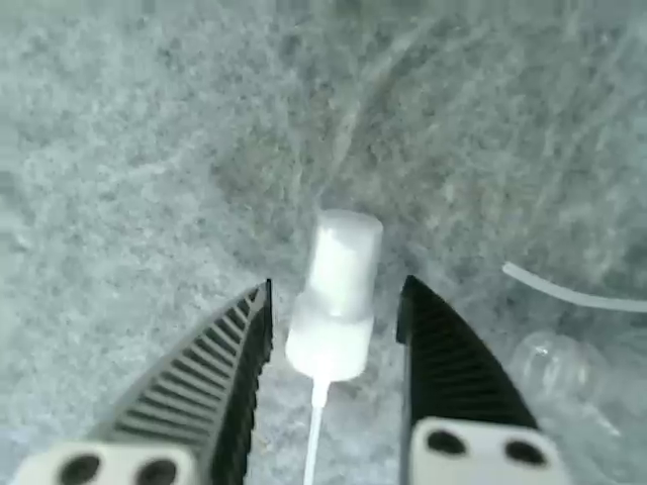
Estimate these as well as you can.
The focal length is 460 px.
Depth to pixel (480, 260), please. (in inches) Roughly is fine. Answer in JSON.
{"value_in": 5}
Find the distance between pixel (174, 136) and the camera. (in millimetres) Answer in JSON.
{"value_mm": 114}
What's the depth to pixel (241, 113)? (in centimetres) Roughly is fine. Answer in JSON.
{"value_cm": 11}
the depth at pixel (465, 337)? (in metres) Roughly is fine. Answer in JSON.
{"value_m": 0.10}
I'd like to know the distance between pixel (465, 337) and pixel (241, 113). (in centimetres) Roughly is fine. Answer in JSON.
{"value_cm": 7}
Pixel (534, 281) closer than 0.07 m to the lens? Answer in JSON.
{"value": false}
